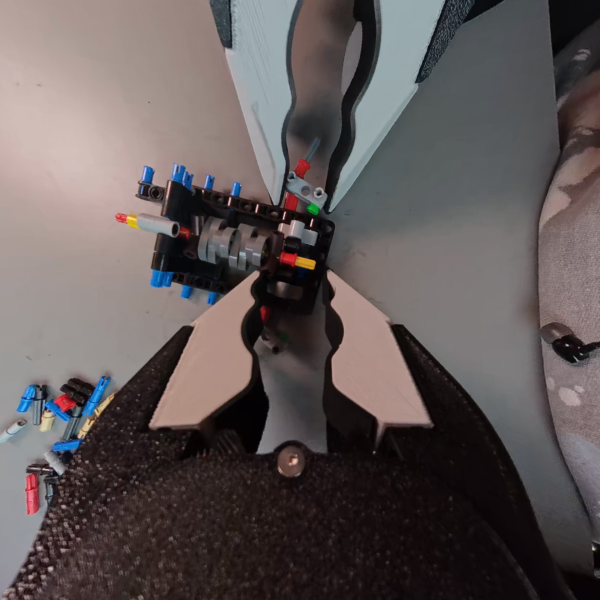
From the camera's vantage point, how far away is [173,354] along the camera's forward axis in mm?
81

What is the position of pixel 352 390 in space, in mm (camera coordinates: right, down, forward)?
(15, 26, 71)

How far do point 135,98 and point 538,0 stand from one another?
249 mm

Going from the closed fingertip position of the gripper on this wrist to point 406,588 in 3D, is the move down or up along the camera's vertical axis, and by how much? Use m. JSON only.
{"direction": "down", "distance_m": 0.057}

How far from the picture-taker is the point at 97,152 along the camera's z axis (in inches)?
5.98

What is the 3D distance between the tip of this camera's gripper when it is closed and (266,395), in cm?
7.6

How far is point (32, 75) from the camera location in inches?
5.91

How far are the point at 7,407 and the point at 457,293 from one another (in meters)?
0.286

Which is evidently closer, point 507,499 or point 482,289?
point 507,499

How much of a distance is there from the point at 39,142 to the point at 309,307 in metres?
0.190

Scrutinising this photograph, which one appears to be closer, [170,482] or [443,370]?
[170,482]

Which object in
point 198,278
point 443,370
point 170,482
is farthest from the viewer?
point 198,278

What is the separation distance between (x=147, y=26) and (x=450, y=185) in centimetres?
20.5

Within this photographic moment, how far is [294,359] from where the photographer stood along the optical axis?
0.512 feet

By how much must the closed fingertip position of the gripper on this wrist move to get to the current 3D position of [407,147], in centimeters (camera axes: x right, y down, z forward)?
(6.6, -7.9, 0.1)

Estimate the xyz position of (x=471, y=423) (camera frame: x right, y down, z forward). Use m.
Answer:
(0.043, 0.031, 0.063)

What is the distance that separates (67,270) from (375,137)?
187 millimetres

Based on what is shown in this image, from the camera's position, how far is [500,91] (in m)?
0.153

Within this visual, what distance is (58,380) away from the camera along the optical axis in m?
0.154

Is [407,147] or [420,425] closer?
[420,425]

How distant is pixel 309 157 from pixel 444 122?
85 millimetres

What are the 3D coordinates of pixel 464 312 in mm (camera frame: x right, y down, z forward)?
(102, 8, 156)

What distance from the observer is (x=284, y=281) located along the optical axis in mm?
138

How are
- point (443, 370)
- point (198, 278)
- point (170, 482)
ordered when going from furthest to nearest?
point (198, 278) > point (443, 370) > point (170, 482)

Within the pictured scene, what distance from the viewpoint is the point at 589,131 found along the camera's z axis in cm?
14.7

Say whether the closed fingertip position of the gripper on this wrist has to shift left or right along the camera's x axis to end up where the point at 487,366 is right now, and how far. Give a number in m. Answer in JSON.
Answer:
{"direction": "right", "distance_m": 0.116}

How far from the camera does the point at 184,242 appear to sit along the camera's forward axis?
12.7cm
